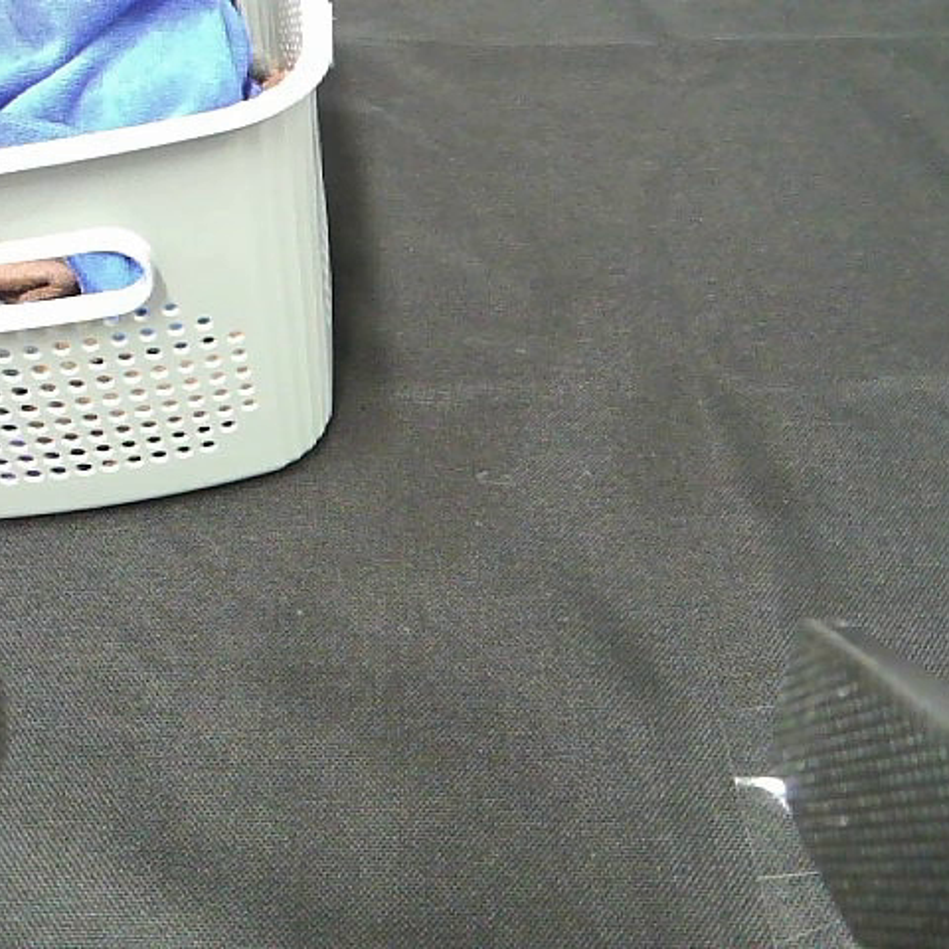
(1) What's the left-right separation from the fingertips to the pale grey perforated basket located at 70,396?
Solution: 0.122 meters to the left
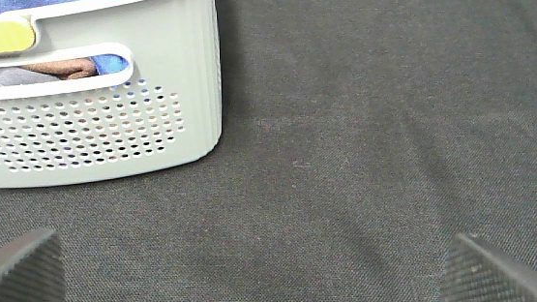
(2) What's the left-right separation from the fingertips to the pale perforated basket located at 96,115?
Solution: 0.119 meters to the left
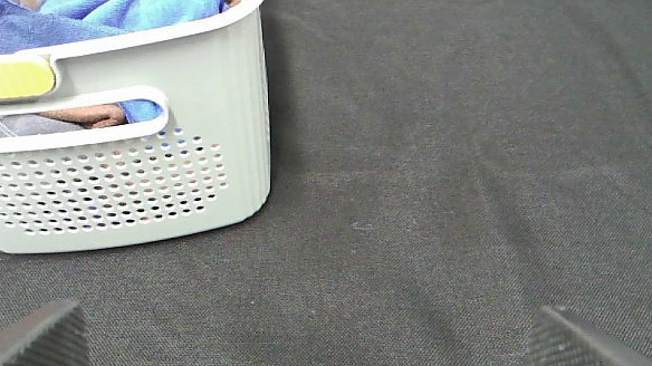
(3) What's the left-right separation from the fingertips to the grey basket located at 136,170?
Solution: 0.113 meters to the left
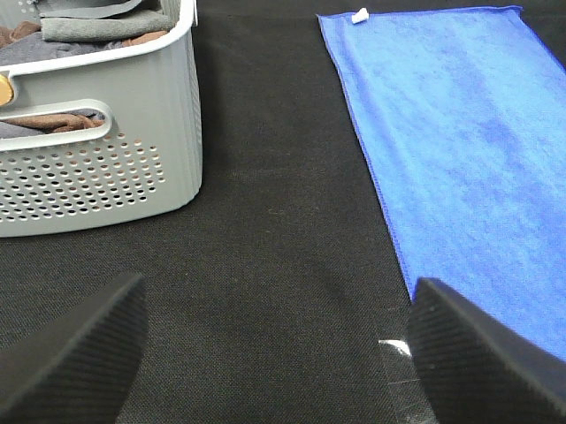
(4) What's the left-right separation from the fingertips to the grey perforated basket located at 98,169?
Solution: 0.146 meters to the left
